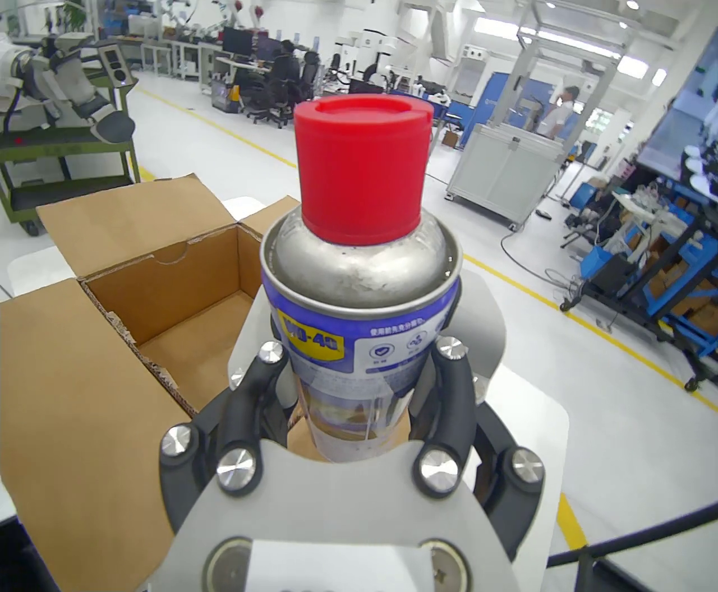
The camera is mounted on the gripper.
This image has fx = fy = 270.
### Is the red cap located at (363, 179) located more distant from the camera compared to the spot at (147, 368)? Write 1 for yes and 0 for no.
0

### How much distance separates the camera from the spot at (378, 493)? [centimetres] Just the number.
5.4

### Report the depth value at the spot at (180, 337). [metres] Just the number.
0.433

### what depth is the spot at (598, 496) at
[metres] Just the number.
0.989

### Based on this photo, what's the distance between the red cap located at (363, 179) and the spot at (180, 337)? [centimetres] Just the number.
48.1

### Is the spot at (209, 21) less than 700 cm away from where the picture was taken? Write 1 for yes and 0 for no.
1

